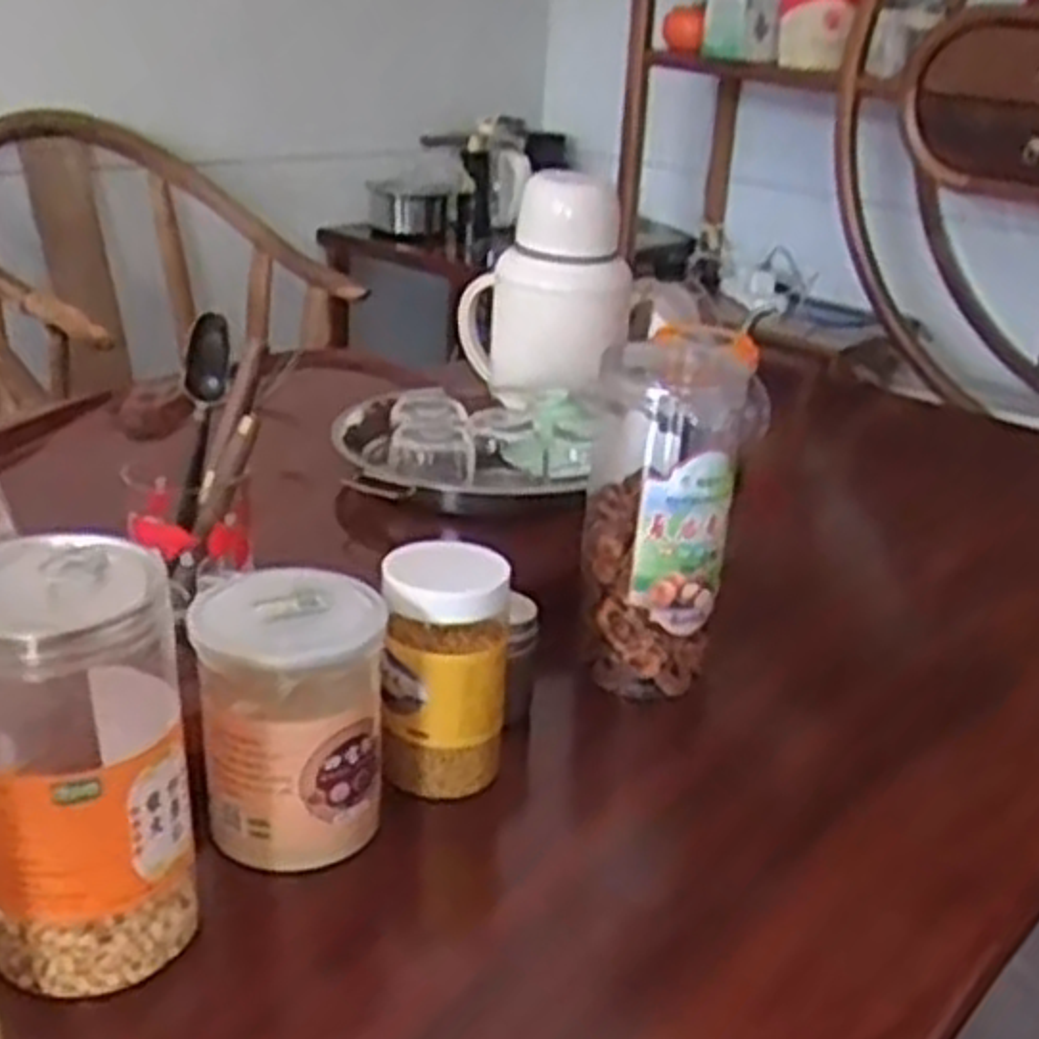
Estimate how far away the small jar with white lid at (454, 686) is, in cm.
60.4
